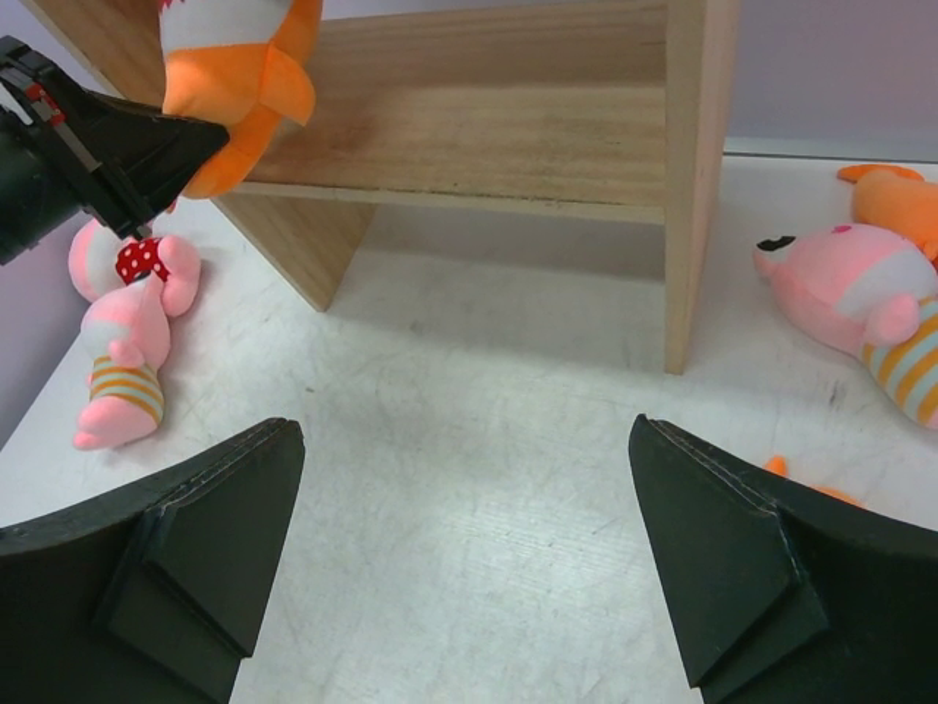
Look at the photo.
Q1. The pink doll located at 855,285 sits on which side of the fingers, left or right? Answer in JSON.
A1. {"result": "right"}

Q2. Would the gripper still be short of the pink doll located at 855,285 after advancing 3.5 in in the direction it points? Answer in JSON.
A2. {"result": true}

